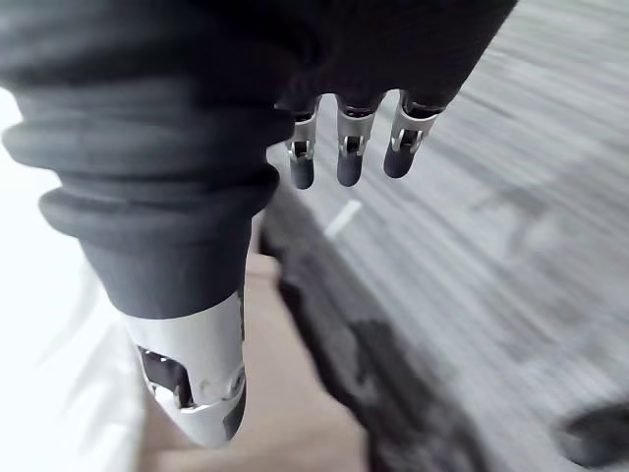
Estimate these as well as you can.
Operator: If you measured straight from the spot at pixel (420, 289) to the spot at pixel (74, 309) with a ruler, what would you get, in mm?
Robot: 594 mm
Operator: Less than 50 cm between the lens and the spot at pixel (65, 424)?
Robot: Yes
